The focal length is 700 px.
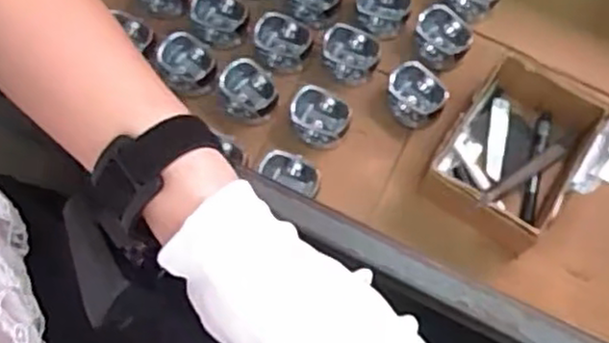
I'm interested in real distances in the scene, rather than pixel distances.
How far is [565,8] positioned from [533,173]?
265mm

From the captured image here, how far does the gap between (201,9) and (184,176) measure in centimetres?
70.2

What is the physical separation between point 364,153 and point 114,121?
2.079 ft

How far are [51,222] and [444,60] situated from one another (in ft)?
1.991

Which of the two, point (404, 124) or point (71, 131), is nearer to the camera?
point (71, 131)

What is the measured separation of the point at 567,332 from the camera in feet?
1.353

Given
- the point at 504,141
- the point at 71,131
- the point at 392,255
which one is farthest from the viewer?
the point at 504,141

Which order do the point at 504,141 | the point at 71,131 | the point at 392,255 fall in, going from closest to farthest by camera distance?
the point at 71,131 < the point at 392,255 < the point at 504,141

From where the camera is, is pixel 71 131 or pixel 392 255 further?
pixel 392 255

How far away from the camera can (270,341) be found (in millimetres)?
280

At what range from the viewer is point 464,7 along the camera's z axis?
3.155 feet

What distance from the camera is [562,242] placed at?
3.020ft

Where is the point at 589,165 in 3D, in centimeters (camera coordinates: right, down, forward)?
(32.9, -0.8, 80.8)

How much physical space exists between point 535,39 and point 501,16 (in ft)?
0.187

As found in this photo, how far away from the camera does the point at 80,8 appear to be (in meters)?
0.356

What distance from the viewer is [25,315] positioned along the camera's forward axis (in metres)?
0.365

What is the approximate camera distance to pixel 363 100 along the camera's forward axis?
3.084 feet

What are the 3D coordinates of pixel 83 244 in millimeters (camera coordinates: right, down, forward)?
(-107, 35, 348)

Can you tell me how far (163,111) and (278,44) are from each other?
0.653 metres

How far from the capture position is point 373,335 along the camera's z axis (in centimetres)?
30.1

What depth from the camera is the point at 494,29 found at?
975 mm

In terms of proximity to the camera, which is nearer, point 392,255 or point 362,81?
point 392,255

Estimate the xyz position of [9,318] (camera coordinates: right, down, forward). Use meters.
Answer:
(-0.142, 0.070, 0.350)
